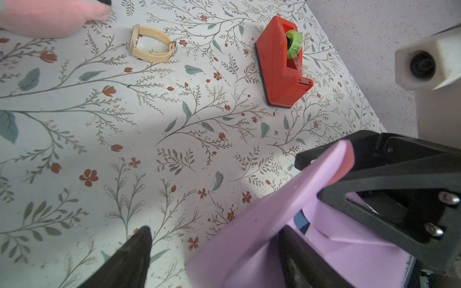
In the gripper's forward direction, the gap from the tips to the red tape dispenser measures 26 cm.
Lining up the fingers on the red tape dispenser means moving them 12 cm right and 7 cm up.
